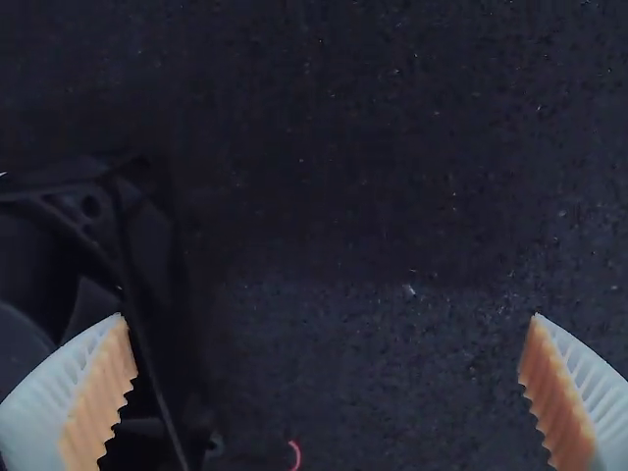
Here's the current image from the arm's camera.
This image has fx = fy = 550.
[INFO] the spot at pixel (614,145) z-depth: 4.4 inches
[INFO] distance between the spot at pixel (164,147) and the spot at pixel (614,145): 4.3 inches
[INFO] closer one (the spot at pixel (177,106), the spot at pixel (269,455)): the spot at pixel (177,106)
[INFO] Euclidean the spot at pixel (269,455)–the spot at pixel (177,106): 4.0 inches
